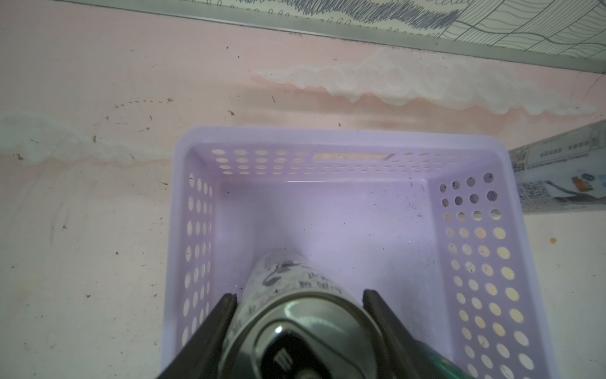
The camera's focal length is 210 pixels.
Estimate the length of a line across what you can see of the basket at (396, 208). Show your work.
Actual size ≈ 25.5 cm
Edge pixels: (168, 245), (532, 258)
Apparent size = √((532 - 168)² + (258 - 245)²) = 364 px
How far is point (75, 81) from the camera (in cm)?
20.7
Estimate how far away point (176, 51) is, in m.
0.231
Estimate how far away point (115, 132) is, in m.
0.204
